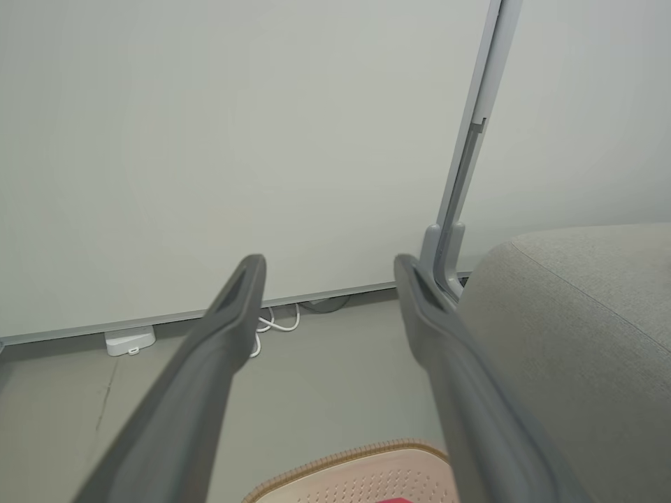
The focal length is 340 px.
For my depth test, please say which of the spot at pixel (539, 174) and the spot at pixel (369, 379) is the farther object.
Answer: The spot at pixel (539, 174)
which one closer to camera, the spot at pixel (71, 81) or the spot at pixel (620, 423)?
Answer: The spot at pixel (620, 423)
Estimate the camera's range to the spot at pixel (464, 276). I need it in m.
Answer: 1.004m
